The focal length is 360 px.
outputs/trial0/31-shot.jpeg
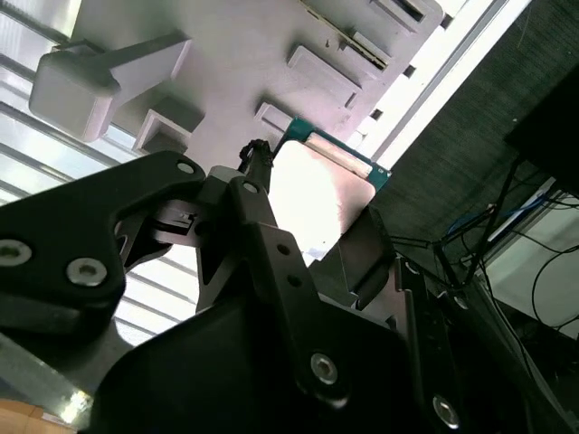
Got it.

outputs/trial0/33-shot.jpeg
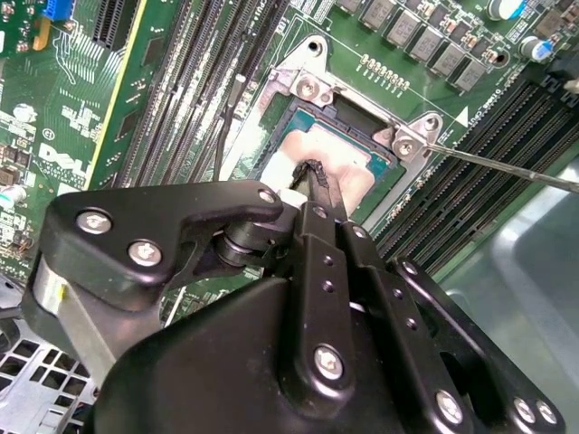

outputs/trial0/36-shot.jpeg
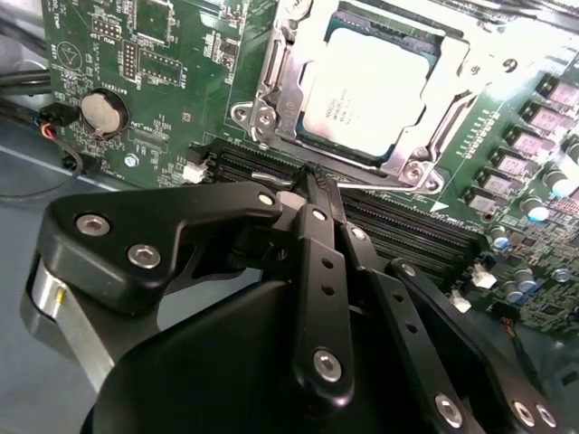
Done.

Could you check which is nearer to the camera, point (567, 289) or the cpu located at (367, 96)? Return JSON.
{"answer": "cpu located at (367, 96)"}
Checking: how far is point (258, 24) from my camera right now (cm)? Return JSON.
{"answer_cm": 14.3}
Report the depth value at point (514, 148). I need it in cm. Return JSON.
{"answer_cm": 14.7}
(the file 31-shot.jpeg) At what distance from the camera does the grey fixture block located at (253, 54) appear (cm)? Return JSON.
{"answer_cm": 26.4}
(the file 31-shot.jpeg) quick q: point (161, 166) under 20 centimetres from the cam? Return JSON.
{"answer": true}
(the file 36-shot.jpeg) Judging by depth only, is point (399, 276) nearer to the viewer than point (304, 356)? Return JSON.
{"answer": false}
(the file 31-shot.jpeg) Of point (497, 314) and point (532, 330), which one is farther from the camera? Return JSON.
{"answer": "point (532, 330)"}
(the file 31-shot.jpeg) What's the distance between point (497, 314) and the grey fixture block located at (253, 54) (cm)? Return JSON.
{"answer_cm": 110.4}
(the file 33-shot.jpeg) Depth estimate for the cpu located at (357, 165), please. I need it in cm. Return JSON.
{"answer_cm": 15.1}
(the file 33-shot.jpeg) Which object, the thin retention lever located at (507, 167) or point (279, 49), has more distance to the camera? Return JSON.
{"answer": "point (279, 49)"}
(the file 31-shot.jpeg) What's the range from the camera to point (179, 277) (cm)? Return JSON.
{"answer_cm": 39.3}
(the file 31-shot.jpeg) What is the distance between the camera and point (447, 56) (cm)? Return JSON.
{"answer_cm": 26.6}
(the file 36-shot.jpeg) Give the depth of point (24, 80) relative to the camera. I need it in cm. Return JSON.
{"answer_cm": 18.8}
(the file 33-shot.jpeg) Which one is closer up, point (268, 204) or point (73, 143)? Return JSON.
{"answer": "point (268, 204)"}
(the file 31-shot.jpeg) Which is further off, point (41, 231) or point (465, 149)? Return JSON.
{"answer": "point (465, 149)"}
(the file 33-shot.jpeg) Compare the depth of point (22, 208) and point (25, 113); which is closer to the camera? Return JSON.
{"answer": "point (25, 113)"}
